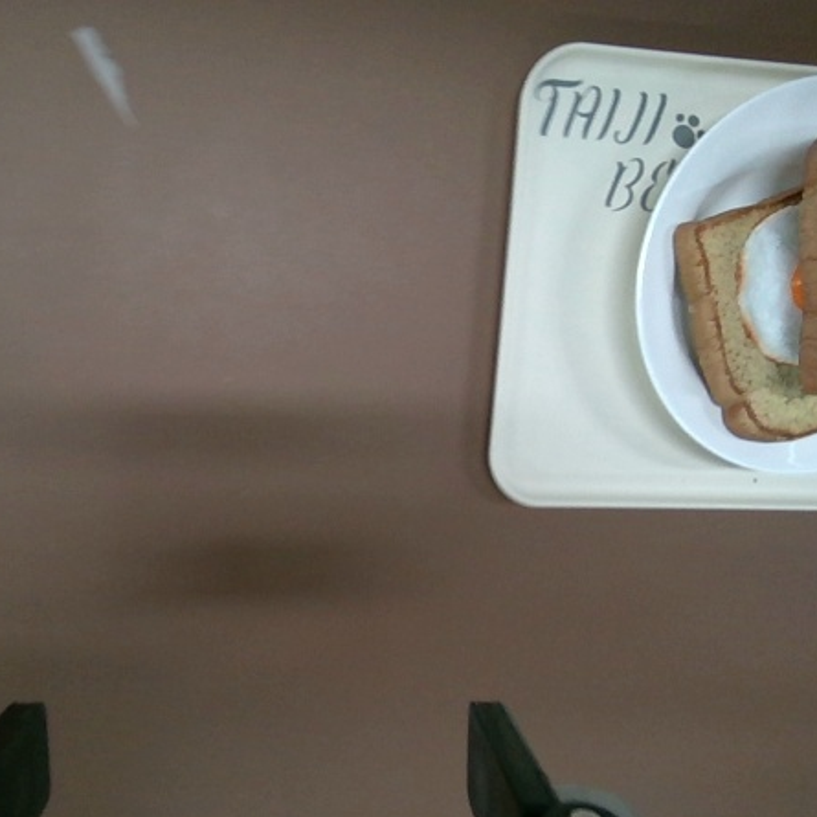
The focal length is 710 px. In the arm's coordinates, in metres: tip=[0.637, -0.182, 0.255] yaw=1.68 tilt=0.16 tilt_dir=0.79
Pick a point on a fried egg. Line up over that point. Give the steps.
Fried egg: at (773, 281)
Spot straight below the gripper: (240, 460)
Error right in the picture ≈ 0.302 m
Error up in the picture ≈ 0.097 m
Picture right, in the arm's axes = (cos(yaw), sin(yaw)) = (cos(1.68), sin(1.68)) = (-0.109, 0.994)
Picture up, in the arm's axes = (-sin(yaw), cos(yaw)) = (-0.994, -0.109)
Move = error right × picture right + error up × picture up = 0.302 × (-0.109, 0.994) + 0.097 × (-0.994, -0.109) = (-0.129, 0.290) m
Target = tip + move = (0.637, -0.182) + (-0.129, 0.290) = (0.508, 0.108) m
Length of the move = √((-0.129)² + 0.290²) = 0.317 m
Already lined up (within 0.02 m)? 0.317 ≥ 0.02, so no
